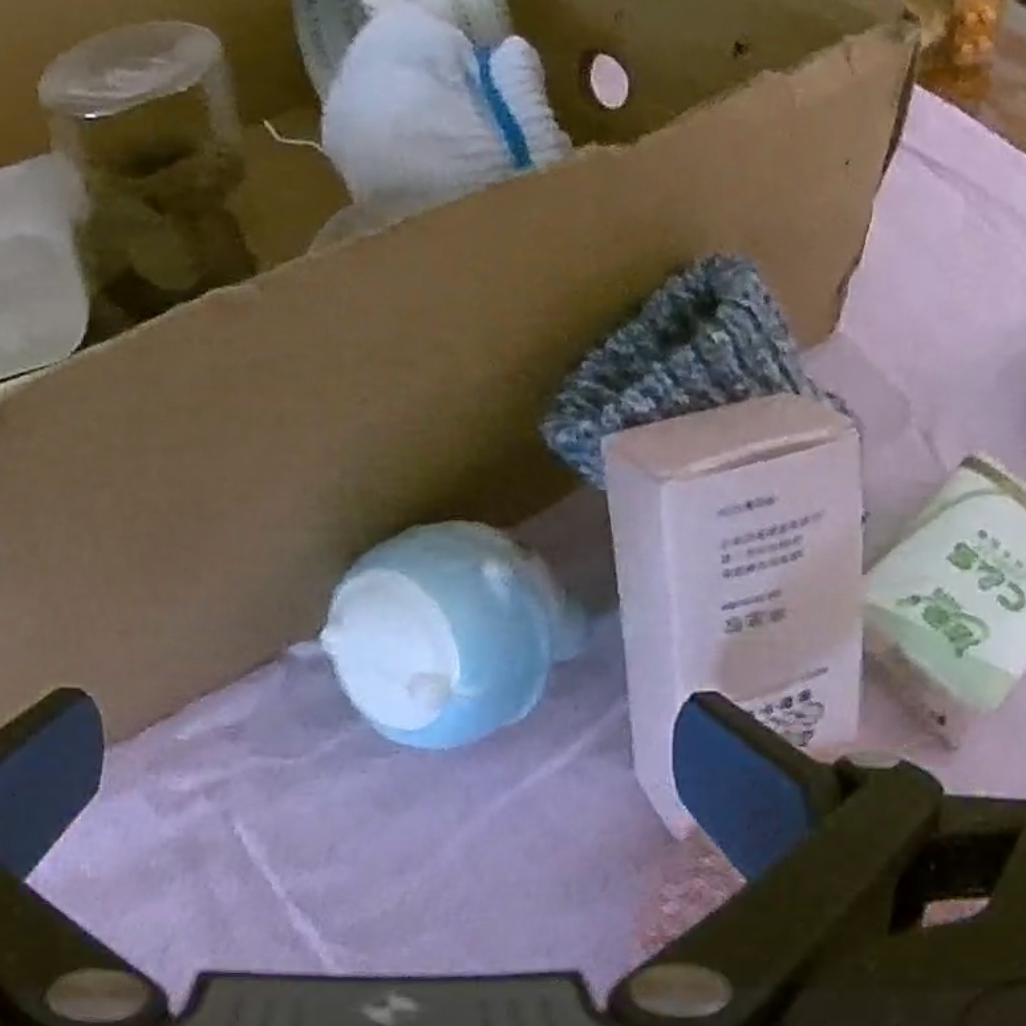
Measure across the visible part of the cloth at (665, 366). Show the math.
Real size ≈ 4.7 cm
Edges: (546, 415), (785, 318)
Apparent size = √((785 - 546)² + (415 - 318)²) = 258 px
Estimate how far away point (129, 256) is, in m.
0.243
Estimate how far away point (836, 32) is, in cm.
20.2
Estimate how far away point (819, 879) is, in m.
0.070
